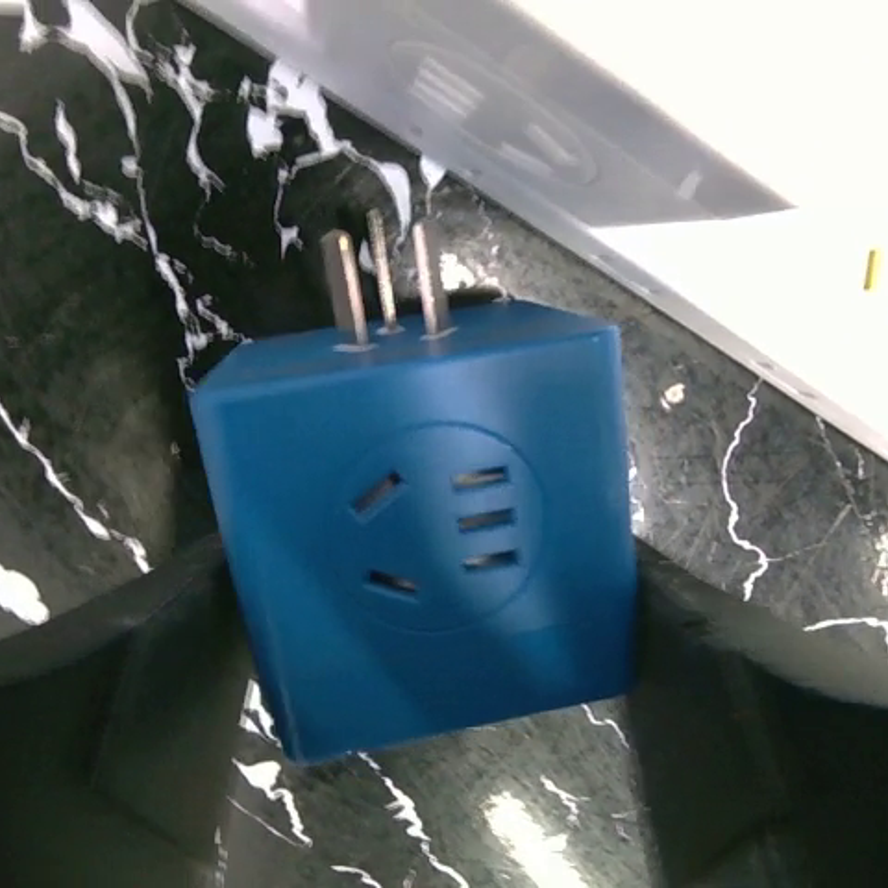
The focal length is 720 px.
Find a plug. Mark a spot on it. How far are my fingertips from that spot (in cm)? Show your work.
Where the fingertips would meet: at (437, 544), depth ~ 14.9 cm
Plug: at (417, 472), depth ~ 9.9 cm
Forward = object depth - fingertip depth = 9.9 - 14.9 = -5.0 cm
Right of the fingertips ~ -0.2 cm
Down from the fingertips ~ -1.6 cm
Total distance = sqrt(forward**2 + right**2 + down**2) = sqrt((-5.0)**2 + (-0.2)**2 + (-1.6)**2) = 5.3 cm
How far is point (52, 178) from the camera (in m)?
0.13
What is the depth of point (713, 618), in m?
0.10
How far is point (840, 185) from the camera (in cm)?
12.7
